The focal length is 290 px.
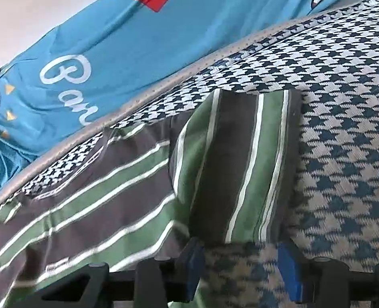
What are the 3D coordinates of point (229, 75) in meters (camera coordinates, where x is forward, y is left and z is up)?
(0.378, -0.050, 0.102)

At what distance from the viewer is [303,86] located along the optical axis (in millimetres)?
301

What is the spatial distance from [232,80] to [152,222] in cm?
20.6

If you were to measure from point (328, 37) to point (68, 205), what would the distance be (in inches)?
15.61

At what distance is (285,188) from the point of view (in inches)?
8.83

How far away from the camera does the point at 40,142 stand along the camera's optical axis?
464mm

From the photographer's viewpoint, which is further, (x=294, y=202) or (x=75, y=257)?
(x=75, y=257)

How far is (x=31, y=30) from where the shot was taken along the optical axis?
0.462 meters

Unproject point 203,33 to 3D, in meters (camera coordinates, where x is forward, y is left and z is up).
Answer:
(0.418, -0.016, 0.179)

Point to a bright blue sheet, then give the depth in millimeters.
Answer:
(197,4), 402 millimeters

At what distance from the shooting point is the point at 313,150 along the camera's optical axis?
0.241 metres

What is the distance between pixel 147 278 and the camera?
7.9 centimetres

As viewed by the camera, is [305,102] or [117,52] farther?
[117,52]

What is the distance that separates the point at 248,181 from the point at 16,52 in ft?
1.633

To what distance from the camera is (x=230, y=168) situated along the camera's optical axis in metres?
0.265

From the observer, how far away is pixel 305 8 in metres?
0.406

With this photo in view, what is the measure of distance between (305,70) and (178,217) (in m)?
0.223
